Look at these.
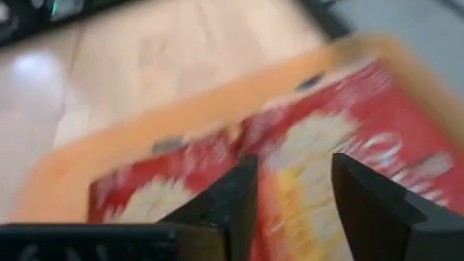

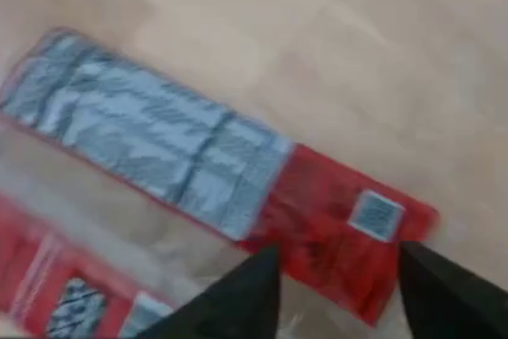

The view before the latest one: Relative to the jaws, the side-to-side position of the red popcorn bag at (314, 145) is 15 mm to the right.
